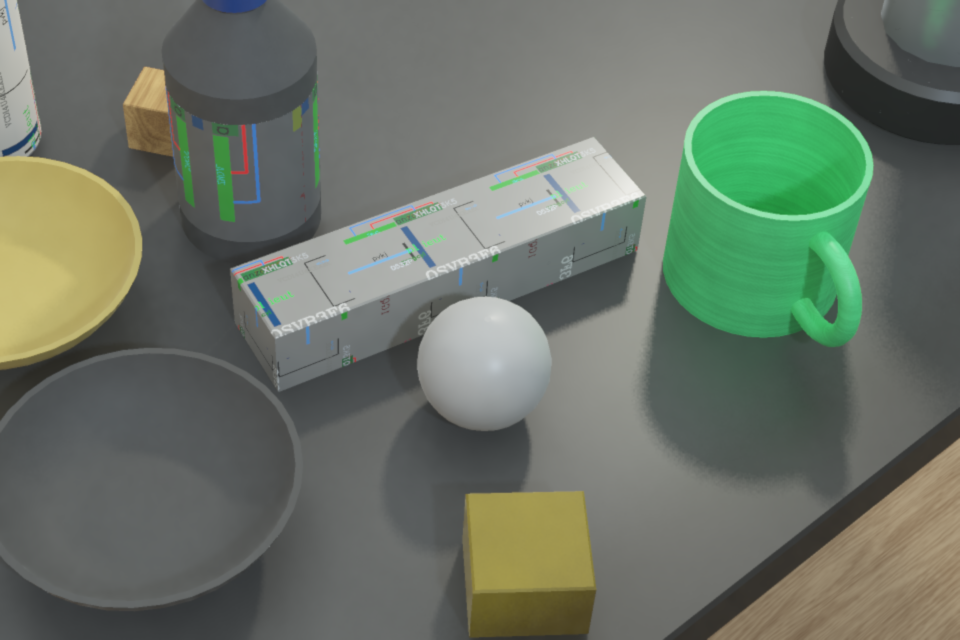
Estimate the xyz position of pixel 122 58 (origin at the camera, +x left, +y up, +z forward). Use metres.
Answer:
(0.185, 0.135, 0.892)

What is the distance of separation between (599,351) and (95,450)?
0.225 meters

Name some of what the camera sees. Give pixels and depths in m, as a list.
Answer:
- mug [764,252]: 0.744 m
- box [434,260]: 0.756 m

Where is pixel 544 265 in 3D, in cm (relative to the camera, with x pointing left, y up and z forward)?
(-2.9, 2.5, 78.6)

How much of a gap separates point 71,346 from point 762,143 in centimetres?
32.7

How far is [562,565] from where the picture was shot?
0.658 metres

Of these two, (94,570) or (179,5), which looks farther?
(179,5)

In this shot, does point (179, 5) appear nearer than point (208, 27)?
No

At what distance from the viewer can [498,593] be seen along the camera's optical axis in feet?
2.132

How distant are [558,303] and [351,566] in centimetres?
17.1

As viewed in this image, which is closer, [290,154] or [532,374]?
[532,374]

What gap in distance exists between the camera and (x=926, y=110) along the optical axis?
85.9cm

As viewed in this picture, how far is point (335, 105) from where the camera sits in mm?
876

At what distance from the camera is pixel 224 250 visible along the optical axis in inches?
31.29

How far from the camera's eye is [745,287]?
76.2 cm

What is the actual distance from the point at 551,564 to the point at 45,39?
1.394ft

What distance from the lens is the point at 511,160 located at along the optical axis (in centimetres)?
85.5

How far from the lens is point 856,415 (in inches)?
29.81
